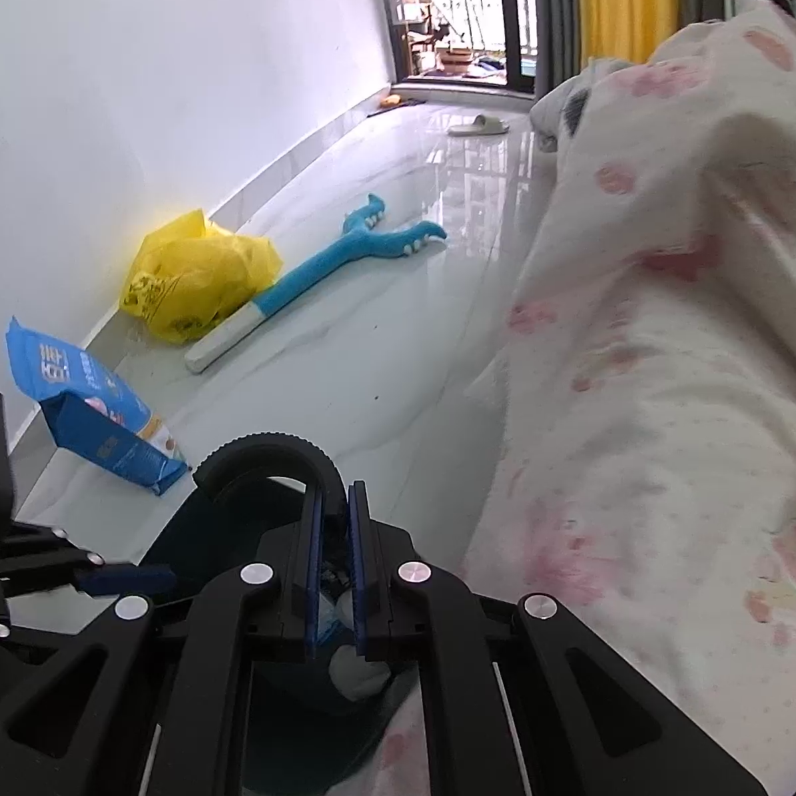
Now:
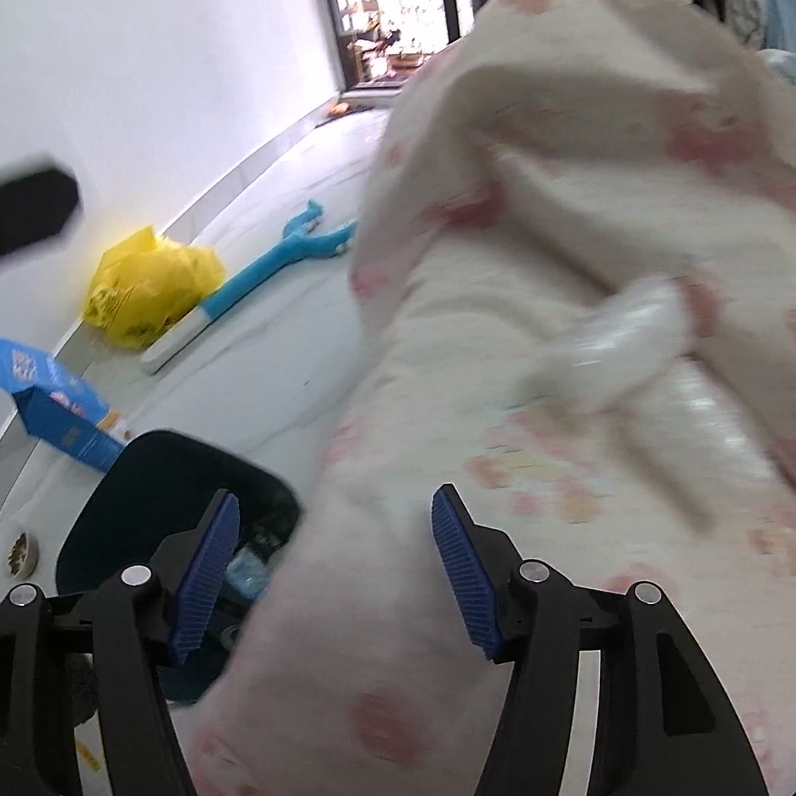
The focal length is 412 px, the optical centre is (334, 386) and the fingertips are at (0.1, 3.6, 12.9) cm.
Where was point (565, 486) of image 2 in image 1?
out of view
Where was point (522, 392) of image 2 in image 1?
[781, 515]
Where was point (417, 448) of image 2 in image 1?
[704, 586]
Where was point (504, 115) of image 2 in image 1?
[749, 170]
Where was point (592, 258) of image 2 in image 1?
out of view
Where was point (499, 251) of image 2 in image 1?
[716, 319]
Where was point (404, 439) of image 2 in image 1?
[692, 578]
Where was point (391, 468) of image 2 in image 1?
[682, 614]
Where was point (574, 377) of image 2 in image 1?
out of view
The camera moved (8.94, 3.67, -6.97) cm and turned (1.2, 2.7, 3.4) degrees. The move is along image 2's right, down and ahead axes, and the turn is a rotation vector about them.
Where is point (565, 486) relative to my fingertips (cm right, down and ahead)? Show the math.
Match in image 1: out of view, so can't triangulate
Depth by eye ≈ 12.5 cm
Right of the camera ≈ 8.1 cm
Down from the camera ≈ 3.5 cm
Offset = (right, down, depth) - fingertips = (8.1, 3.5, 12.5) - (0.1, 3.6, 12.9) = (8.0, -0.1, -0.4) cm
Between the fingers? no
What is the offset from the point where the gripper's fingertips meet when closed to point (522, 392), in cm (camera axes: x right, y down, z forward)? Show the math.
Match in image 1: (781, 515)
Lens distortion: too large to triangulate
Depth by eye ≈ 15.1 cm
Right of the camera ≈ 7.5 cm
Down from the camera ≈ 0.2 cm
Offset = (right, down, depth) - fingertips = (7.5, 0.2, 15.1) - (0.1, 3.6, 12.9) = (7.4, -3.4, 2.2) cm
Between the fingers? no
